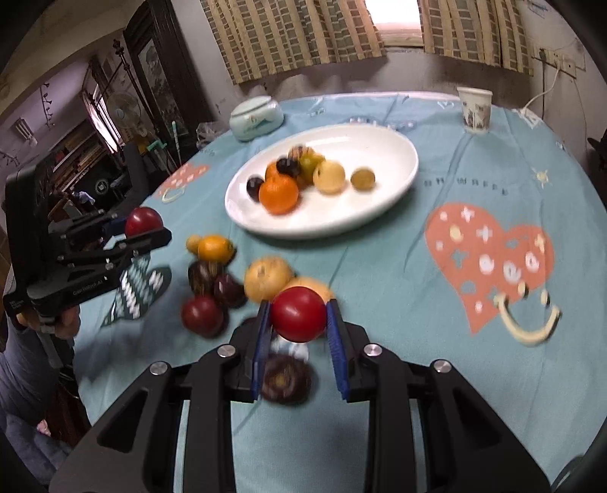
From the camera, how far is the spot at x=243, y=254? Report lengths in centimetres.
25.6 cm or so.

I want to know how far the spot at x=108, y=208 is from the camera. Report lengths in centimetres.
Maybe 288.1 cm.

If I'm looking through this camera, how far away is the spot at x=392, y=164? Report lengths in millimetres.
That's 272 mm.

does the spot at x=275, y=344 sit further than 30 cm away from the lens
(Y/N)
N

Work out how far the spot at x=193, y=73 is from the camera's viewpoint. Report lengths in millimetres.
It's about 1170 mm away.

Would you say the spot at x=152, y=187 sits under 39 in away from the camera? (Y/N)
N

